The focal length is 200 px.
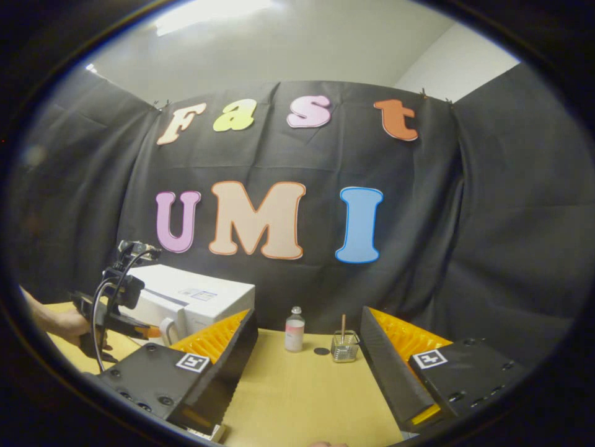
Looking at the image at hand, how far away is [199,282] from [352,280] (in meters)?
0.526

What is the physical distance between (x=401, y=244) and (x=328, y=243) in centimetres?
27.6

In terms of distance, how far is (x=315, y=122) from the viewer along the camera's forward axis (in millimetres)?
726

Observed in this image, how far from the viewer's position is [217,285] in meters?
0.550

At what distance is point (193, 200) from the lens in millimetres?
749

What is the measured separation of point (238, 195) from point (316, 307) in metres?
0.561

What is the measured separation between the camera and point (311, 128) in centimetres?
72.7

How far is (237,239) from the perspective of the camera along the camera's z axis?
719mm

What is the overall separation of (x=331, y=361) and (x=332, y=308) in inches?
9.47

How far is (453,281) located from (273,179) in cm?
83.4

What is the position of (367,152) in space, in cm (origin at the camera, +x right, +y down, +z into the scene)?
(26.7, -31.3, 68.5)

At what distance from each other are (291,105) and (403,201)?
676 millimetres

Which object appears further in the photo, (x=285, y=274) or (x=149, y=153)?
(x=149, y=153)

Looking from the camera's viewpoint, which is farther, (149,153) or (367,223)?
(149,153)

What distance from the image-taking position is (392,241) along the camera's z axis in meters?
0.667

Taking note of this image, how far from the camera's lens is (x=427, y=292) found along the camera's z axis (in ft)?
2.078

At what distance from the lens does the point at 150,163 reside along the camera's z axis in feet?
2.573

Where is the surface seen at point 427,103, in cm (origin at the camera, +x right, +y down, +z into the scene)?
(63.3, -68.9, 64.4)

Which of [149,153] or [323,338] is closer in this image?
[323,338]

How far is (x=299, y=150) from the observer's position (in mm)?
721

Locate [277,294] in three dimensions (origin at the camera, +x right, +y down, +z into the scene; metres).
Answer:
(-0.075, 0.299, 0.694)
